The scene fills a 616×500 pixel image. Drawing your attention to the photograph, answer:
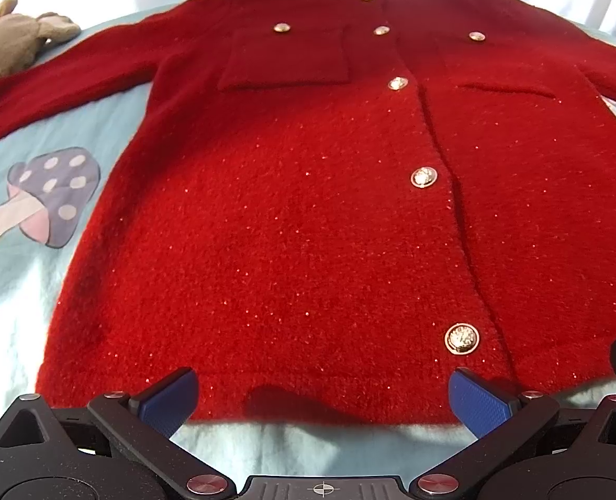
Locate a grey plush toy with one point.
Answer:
[2, 41]

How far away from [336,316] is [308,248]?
0.162ft

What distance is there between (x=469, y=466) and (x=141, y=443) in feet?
0.22

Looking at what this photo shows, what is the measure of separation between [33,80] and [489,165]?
1.899ft

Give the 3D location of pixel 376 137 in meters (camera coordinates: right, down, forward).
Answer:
(0.053, -0.089, 0.298)

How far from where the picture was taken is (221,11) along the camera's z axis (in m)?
0.45

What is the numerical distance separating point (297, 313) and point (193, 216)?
107 mm

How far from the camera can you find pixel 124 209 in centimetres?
27.0

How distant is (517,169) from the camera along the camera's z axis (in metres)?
0.28

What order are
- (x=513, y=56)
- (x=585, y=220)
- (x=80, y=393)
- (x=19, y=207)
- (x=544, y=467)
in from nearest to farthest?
(x=544, y=467)
(x=80, y=393)
(x=585, y=220)
(x=19, y=207)
(x=513, y=56)

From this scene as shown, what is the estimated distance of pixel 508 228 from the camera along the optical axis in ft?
0.80

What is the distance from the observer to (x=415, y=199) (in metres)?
0.26

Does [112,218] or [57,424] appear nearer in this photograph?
[57,424]

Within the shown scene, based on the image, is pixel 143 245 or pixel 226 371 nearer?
pixel 226 371

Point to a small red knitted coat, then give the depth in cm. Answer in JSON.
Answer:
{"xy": [310, 224], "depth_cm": 25.7}

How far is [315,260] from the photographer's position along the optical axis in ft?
0.79

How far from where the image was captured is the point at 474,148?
0.29m

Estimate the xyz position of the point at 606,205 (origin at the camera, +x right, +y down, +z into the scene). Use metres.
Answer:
(0.244, -0.042, 0.255)

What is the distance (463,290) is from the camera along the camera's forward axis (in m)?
0.22
